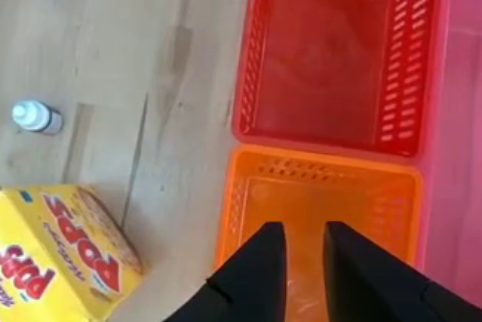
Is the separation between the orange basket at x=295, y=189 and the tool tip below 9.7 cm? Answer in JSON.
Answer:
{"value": false}
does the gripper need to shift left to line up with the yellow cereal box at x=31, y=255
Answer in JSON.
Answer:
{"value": true}
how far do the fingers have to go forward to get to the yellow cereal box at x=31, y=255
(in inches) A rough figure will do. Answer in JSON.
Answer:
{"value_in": 3}
